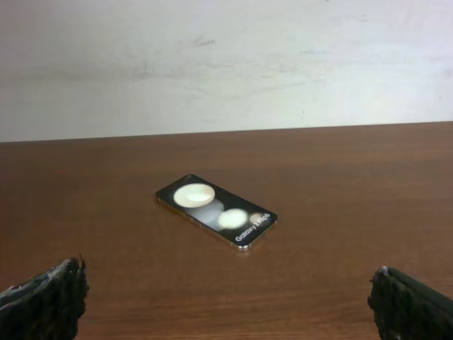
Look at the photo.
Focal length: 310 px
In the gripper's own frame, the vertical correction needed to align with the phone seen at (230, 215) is 14.4 centimeters down.
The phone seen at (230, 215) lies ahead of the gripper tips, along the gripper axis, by 24.9 centimeters.
